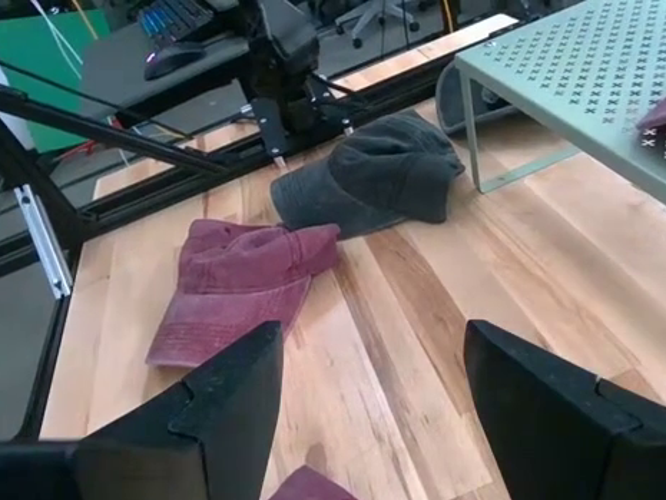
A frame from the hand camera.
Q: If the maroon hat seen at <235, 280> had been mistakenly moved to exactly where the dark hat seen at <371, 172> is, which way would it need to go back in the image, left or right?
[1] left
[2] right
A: [1] left
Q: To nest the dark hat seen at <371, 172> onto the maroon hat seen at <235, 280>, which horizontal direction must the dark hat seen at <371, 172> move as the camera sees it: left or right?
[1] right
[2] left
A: [2] left
